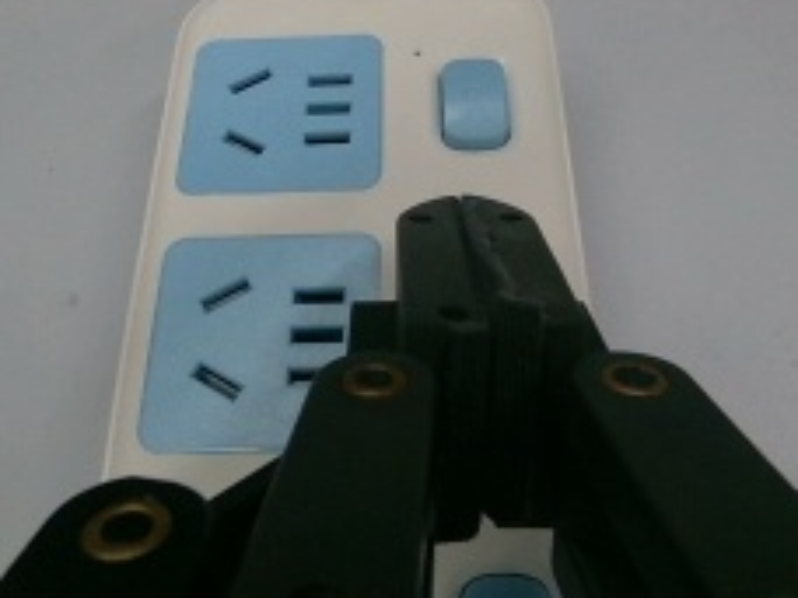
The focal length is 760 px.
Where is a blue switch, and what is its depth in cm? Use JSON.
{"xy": [474, 89], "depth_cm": 13.1}
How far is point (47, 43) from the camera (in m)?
0.183
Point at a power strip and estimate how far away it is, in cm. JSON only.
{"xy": [362, 103], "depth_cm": 13.2}
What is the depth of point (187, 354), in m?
0.112
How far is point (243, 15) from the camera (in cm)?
14.4
